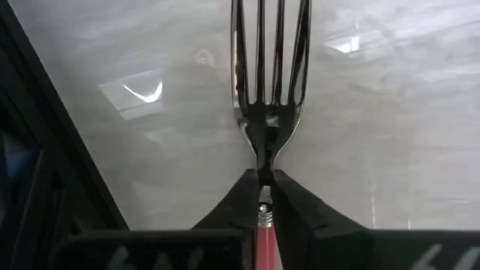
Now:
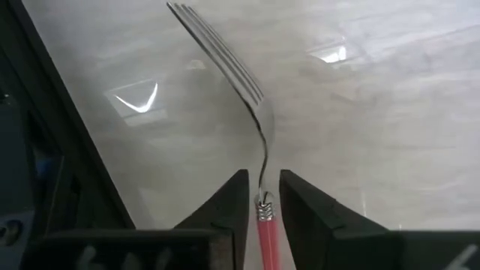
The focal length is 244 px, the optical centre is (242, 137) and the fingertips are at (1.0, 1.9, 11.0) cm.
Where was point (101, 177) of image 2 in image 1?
[89, 173]
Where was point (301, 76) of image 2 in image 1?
[318, 66]
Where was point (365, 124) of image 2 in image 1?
[388, 121]
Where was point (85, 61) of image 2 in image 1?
[66, 41]
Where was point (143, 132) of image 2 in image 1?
[140, 126]
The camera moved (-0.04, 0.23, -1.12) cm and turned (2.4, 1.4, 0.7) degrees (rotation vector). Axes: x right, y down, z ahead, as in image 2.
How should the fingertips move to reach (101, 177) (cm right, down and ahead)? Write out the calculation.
In image 1: (89, 173)
Lens distortion: small
With the camera's turn undone = (89, 173) rotated by (-2.4, -1.4, -0.7) degrees = (80, 186)
Shift in x = 80 - 101 = -21 px
Pixels from centre = 80 - 242 = -162 px
Depth = (focal length · move right - pixels from centre · move ahead) / shift = (244 · (-0.04) - (-162) · (-1.12)) / (-21) = (-9.76 - 181.44) / (-21) = -191.2 / (-21) = 9.1 cm
Right of the camera = (x - centre x) · depth / focal length = (101 - 242) · 9.1 / 244 = -5.3 cm
Down from the camera = (y - centre y) · depth / focal length = (177 - 137) · 9.1 / 244 = 1.5 cm
From the fingertips = (right, down, depth) - fingertips = (-5.3, 1.5, 9.1) - (1.0, 1.9, 11.0) = (-6.3, -0.4, -1.9) cm
Would closing now pinch that exact spot? no
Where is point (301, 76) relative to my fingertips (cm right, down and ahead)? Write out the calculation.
In image 1: (318, 66)
Lens distortion: small
With the camera's turn undone = (318, 66) rotated by (-2.4, -1.4, -0.7) degrees = (310, 77)
Shift in x = 310 - 301 = 9 px, too small to triangulate
Estimated depth ≈ 9.7 cm
Right of the camera = (x - centre x) · depth / focal length = (301 - 242) · 9.7 / 244 = 2.3 cm
Down from the camera = (y - centre y) · depth / focal length = (76 - 137) · 9.7 / 244 = -2.4 cm
From the fingertips = (right, down, depth) - fingertips = (2.3, -2.4, 9.7) - (1.0, 1.9, 11.0) = (1.3, -4.3, -1.3) cm
Would closing now pinch that exact spot? no
